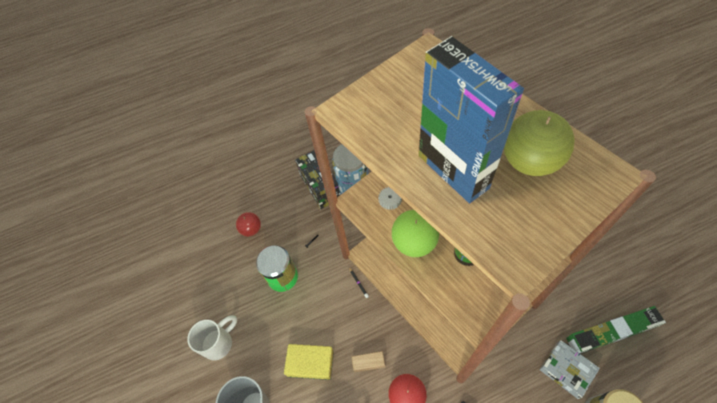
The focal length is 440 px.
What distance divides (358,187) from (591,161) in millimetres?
423

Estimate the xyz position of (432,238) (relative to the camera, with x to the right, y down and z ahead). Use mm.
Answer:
(122, 61, 728)

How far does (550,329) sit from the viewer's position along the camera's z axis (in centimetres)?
95.5

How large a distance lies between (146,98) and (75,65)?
34.0cm

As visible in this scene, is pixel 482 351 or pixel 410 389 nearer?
pixel 482 351

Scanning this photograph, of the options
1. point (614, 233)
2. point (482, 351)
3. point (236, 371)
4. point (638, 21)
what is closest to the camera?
point (482, 351)

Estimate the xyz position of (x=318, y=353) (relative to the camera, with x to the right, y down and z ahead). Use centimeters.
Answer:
(-8.3, 31.9, 93.1)

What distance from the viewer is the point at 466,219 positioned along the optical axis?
1.727 ft

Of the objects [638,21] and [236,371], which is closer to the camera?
[236,371]

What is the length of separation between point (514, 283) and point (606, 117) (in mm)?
962

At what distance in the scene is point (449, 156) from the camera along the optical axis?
0.51 m

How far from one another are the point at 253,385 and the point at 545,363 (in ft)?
1.93

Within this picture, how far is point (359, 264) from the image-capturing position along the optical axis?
1051 millimetres

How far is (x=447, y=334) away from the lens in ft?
3.13

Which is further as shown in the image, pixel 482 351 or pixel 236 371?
pixel 236 371

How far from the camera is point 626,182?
535mm

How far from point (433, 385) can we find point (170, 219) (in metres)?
0.77

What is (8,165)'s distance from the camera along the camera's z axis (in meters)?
1.30

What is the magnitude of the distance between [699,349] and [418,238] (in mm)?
680

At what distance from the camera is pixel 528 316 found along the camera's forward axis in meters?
0.97

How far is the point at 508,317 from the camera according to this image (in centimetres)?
50.2

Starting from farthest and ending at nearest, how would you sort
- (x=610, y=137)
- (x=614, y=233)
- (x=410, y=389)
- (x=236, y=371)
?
(x=610, y=137)
(x=614, y=233)
(x=236, y=371)
(x=410, y=389)

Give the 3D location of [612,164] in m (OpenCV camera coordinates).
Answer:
(0.316, -0.046, 0.550)
